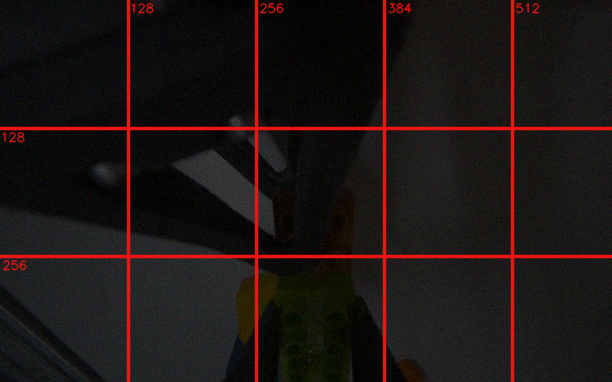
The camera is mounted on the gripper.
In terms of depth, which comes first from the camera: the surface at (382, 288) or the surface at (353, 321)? the surface at (353, 321)
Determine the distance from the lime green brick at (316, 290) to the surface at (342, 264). about 1.3 centimetres
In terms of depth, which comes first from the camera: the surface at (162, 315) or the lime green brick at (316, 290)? the lime green brick at (316, 290)
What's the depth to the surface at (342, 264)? about 8.3 centimetres
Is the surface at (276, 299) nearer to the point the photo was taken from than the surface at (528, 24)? yep
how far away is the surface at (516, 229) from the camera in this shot about 14.8 centimetres
